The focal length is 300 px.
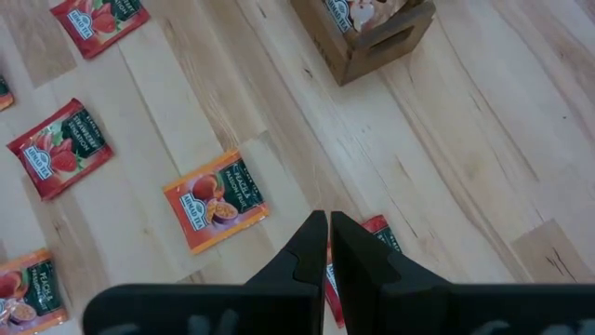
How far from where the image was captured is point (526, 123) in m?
0.265

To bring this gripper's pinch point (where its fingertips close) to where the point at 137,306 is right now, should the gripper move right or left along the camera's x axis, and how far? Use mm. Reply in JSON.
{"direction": "left", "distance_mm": 30}

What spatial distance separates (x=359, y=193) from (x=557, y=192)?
0.169 metres

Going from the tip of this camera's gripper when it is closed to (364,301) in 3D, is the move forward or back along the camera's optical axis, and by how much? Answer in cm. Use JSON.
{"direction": "back", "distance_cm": 4.3}

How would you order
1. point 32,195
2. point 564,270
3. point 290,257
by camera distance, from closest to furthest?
point 290,257 < point 564,270 < point 32,195

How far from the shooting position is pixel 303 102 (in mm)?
274

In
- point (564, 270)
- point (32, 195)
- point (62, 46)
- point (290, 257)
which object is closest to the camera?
point (290, 257)

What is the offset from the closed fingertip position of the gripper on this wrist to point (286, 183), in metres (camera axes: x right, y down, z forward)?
(-0.021, -0.006, 0.155)

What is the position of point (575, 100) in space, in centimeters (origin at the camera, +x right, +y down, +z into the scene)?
(24.7, -6.1, 26.6)

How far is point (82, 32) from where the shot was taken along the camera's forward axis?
289 mm

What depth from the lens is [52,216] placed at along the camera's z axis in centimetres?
26.7

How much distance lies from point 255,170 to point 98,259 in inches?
6.18

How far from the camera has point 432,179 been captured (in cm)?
26.1

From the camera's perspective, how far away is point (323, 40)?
0.255m

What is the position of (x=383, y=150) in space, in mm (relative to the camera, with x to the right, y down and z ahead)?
(75, -17, 266)

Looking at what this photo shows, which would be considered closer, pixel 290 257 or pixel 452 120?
pixel 290 257

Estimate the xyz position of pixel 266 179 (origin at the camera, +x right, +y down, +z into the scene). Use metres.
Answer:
(-0.028, 0.008, 0.266)

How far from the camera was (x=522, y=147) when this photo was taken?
0.262m

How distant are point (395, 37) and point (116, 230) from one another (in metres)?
0.284

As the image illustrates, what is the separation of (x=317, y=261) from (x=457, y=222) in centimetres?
22.9

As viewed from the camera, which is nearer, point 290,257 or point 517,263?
point 290,257

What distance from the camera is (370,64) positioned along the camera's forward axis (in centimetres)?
25.8

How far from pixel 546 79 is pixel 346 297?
30.4cm

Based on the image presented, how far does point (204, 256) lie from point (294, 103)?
0.155 metres

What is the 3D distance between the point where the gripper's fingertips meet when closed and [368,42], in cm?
16.0

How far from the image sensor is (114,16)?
11.44 inches

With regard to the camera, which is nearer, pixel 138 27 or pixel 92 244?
pixel 92 244
